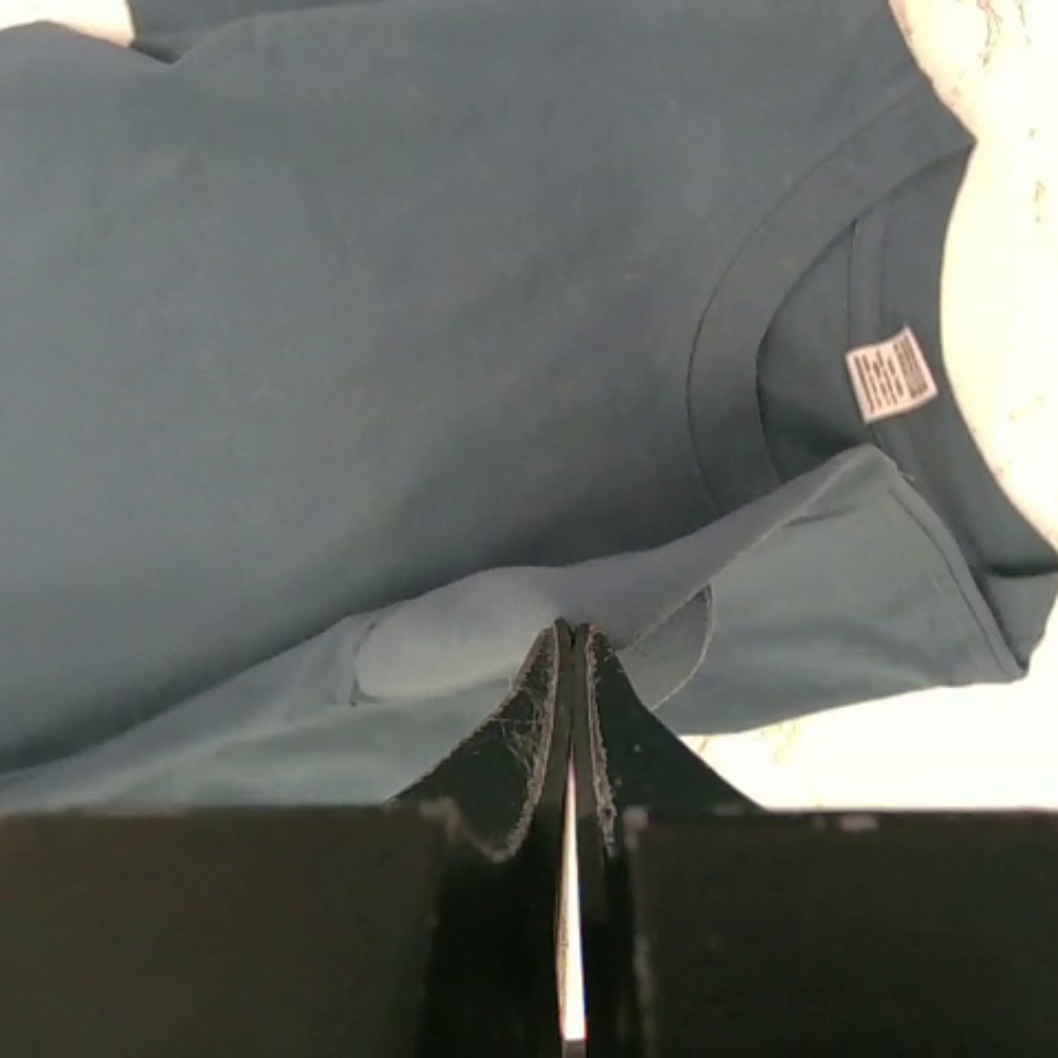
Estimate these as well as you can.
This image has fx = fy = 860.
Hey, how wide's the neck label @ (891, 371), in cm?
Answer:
2.7
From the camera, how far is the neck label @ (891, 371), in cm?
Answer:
31.1
